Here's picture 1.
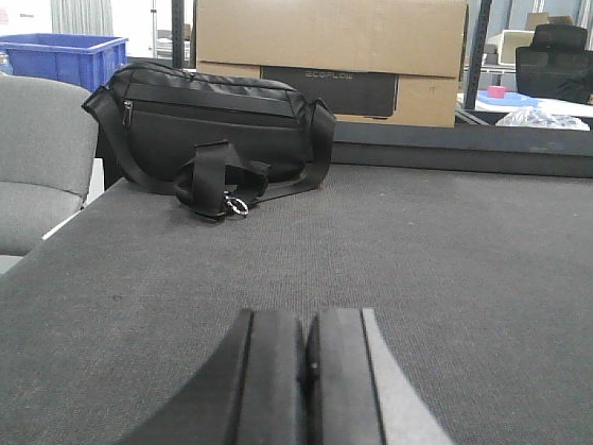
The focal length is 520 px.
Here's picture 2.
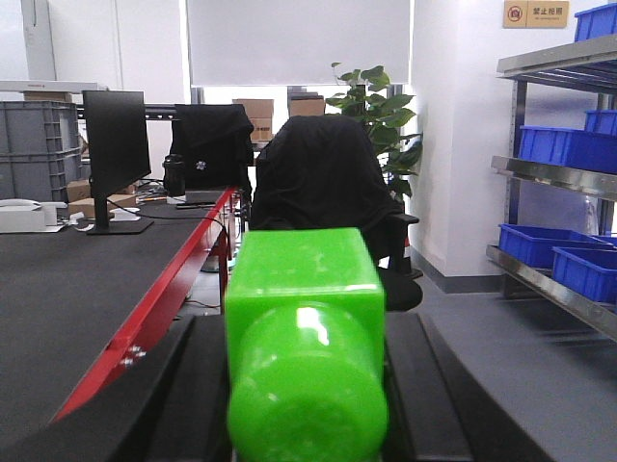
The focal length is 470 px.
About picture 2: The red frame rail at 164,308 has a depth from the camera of 101.8 cm.
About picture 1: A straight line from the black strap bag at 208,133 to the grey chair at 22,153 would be 59.7 cm long.
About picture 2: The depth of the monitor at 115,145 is 149.9 cm.
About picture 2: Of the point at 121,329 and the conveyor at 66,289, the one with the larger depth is the conveyor at 66,289.
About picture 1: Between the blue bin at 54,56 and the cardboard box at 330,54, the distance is 85.0 cm.
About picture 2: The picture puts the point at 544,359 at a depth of 219.5 cm.
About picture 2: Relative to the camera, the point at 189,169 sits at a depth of 244.7 cm.
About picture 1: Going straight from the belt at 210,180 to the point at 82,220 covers 15.7 cm.
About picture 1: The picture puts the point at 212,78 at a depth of 76.5 cm.
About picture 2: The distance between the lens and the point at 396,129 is 321.1 cm.
